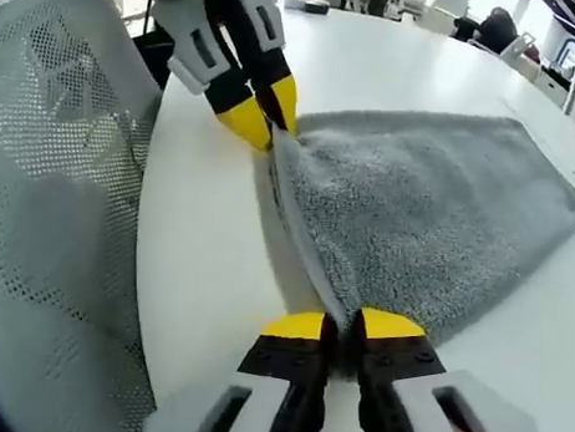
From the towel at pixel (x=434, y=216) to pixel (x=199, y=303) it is 151 millimetres.
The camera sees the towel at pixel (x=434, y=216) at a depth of 154 millimetres.
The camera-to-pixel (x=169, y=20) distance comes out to 113 millimetres.
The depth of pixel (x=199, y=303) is 124 millimetres.
